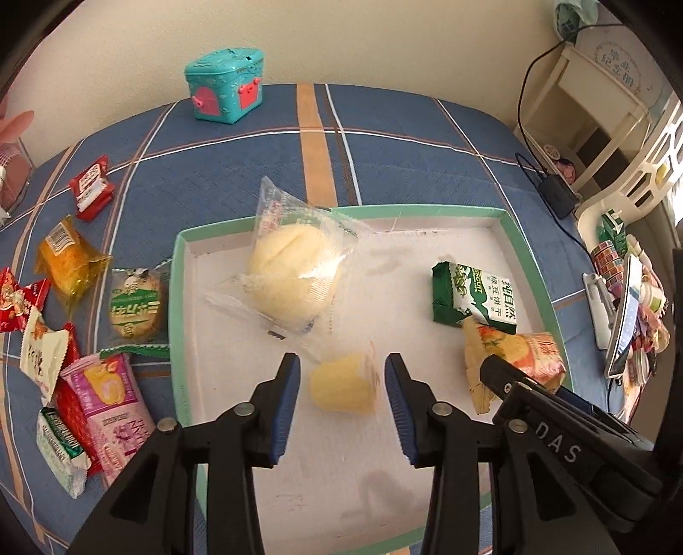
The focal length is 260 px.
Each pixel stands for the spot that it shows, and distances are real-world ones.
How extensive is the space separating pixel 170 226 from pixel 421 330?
8.75 inches

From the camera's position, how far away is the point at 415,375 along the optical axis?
0.17 meters

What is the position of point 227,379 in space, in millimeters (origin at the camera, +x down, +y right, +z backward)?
(56, -73, -153)

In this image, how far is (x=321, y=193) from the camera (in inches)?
8.61

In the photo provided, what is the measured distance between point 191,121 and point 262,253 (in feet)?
0.90

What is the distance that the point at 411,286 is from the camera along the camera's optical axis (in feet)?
0.65

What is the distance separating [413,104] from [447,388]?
402mm

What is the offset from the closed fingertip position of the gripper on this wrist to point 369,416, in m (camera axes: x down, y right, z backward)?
(0.046, 0.020, -0.027)

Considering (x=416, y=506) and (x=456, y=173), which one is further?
(x=456, y=173)

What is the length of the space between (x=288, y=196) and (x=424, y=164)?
188 millimetres

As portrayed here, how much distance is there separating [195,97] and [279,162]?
16.0 centimetres

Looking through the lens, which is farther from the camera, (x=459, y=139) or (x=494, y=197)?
(x=459, y=139)

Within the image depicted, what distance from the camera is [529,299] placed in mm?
206

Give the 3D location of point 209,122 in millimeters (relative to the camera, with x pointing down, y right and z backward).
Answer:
(-213, -162, -246)

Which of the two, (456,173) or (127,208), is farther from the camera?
(456,173)

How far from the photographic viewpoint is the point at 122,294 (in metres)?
0.14

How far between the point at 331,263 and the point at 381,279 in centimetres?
6.6

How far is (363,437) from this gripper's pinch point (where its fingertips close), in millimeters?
64

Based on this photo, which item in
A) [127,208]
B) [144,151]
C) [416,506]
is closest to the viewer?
[416,506]

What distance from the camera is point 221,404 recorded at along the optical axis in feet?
0.48

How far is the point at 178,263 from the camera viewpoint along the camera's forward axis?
15.1cm

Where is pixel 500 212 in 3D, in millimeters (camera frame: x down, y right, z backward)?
(-80, 158, -215)

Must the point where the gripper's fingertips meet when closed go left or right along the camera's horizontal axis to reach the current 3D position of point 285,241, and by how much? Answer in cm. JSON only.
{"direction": "left", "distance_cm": 3.0}

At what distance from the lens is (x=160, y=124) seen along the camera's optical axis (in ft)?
0.78

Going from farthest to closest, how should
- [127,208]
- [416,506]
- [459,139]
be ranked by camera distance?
[459,139] > [127,208] > [416,506]

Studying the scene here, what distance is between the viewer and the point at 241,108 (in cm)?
24.4

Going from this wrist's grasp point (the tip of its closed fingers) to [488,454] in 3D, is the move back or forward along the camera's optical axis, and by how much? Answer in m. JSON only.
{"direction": "back", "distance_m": 0.070}
